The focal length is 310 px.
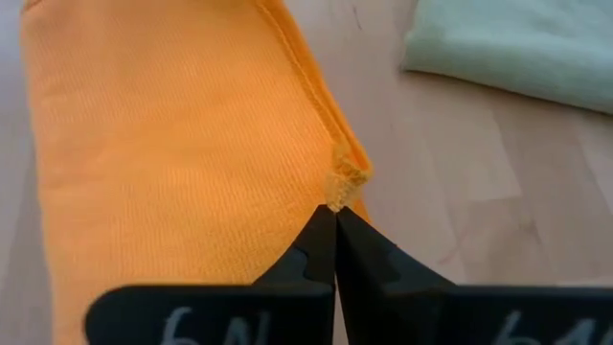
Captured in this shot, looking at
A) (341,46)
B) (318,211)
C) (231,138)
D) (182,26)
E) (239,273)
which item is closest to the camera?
(318,211)

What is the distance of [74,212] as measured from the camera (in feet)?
0.50

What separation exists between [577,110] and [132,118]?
0.901 ft

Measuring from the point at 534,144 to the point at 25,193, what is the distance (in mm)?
301

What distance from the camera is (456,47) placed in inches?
7.64

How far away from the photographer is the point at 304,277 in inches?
2.48

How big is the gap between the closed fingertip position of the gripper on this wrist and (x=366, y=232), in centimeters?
2.2

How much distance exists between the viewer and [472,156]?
0.19 metres

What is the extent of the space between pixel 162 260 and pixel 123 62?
0.11 m

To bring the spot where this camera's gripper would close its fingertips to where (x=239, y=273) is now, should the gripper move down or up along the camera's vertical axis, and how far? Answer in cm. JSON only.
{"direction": "down", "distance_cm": 2.7}

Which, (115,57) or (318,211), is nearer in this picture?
(318,211)

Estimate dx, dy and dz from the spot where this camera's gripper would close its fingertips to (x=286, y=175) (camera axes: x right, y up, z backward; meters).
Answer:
(-0.020, 0.017, -0.044)

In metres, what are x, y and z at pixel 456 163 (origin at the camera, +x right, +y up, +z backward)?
(0.090, 0.005, -0.188)

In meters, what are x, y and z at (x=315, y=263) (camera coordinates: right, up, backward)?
(0.002, -0.020, -0.069)

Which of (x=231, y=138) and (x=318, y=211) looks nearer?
(x=318, y=211)

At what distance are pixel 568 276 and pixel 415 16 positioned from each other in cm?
17.7

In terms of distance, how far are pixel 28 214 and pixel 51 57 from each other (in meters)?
0.09

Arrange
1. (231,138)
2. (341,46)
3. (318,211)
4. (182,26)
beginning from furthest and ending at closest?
(341,46) → (182,26) → (231,138) → (318,211)

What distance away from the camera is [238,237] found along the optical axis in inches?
5.77

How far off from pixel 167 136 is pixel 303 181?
7.7 centimetres

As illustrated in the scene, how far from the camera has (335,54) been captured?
213mm

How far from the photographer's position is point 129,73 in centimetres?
17.5

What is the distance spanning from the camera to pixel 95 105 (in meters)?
0.17

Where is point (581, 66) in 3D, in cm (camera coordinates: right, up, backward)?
(16.8, 6.4, -19.0)

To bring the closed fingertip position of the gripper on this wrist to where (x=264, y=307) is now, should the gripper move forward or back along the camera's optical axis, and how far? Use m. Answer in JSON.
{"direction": "back", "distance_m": 0.073}

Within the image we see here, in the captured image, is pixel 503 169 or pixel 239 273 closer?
pixel 239 273

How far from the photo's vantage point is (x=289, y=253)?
7.4 cm
